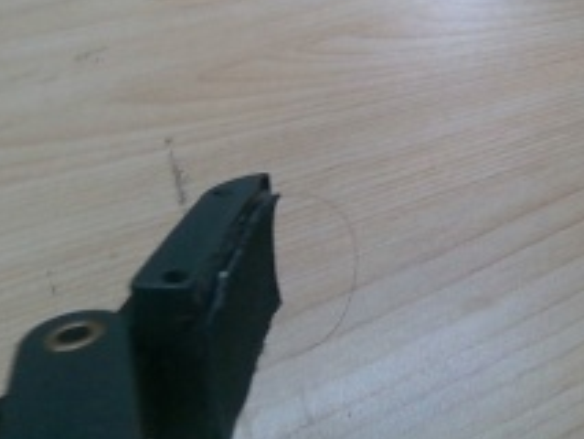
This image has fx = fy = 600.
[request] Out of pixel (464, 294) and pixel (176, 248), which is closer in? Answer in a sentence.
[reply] Measured from the camera, the closer of pixel (464, 294) and pixel (176, 248) is pixel (176, 248).
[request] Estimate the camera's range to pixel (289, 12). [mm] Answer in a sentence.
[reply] The depth of pixel (289, 12) is 249 millimetres.
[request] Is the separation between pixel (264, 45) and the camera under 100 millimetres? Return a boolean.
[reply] False
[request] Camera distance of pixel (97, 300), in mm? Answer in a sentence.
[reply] The distance from the camera to pixel (97, 300) is 189 millimetres.
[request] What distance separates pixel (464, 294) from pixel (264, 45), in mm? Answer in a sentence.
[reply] The Euclidean distance from pixel (464, 294) to pixel (264, 45) measures 129 millimetres.
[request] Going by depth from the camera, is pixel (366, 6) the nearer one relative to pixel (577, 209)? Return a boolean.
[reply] False
